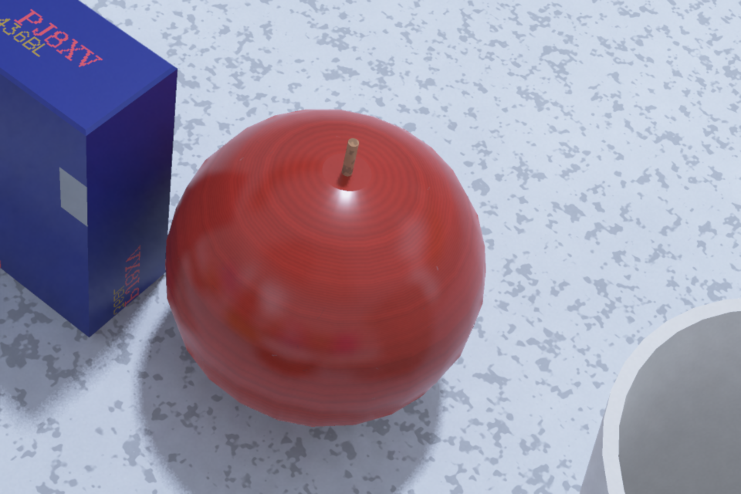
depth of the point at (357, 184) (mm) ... 302
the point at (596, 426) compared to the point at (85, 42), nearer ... point at (85, 42)
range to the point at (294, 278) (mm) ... 294
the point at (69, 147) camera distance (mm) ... 297
